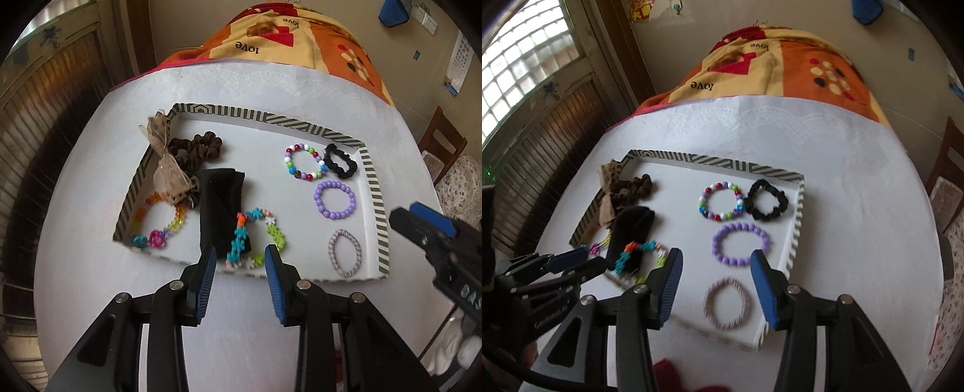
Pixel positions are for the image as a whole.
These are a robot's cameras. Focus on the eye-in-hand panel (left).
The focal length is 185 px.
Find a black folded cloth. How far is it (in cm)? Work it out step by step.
Position in the image: (216, 204)
Opposite edges: (200, 213), (237, 213)
Apparent size = 237 - 200 = 37 px
Real size: about 4.0 cm
Distance = focal length * real size / apparent size = 185 * 4.0 / 37 = 20.0 cm
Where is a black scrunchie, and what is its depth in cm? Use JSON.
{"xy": [347, 169], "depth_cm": 27.0}
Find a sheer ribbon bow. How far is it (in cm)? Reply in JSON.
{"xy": [166, 162], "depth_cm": 20.1}
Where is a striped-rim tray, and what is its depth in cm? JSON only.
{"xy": [371, 180], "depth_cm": 23.6}
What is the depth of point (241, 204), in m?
0.23
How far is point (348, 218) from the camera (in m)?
0.23
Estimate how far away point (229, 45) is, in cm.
28.7
